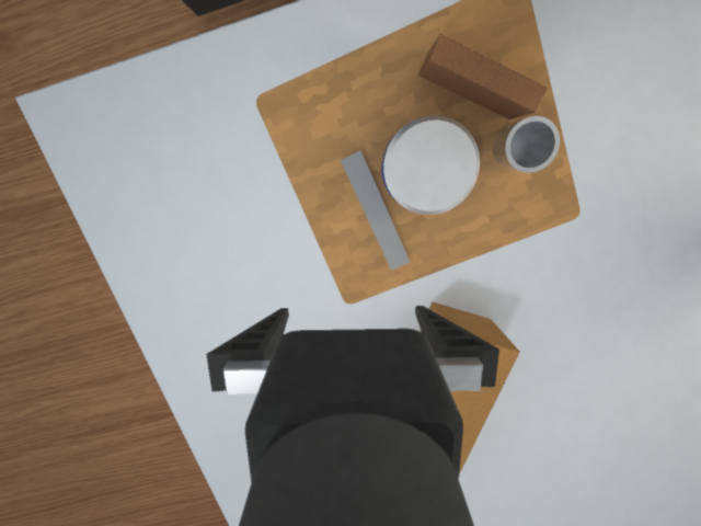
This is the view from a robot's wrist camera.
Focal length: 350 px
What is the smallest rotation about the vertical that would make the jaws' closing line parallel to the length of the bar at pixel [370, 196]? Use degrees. 66
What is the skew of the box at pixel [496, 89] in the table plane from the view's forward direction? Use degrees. 68
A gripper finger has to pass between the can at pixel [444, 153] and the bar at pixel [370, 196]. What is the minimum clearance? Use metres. 0.008
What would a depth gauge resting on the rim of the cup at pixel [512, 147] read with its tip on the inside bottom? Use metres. 0.038
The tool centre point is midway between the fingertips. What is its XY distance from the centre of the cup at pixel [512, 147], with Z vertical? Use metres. 0.175
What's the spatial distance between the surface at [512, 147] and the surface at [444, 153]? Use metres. 0.079
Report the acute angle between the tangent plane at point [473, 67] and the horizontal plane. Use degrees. 0
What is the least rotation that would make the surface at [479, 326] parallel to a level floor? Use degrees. 90
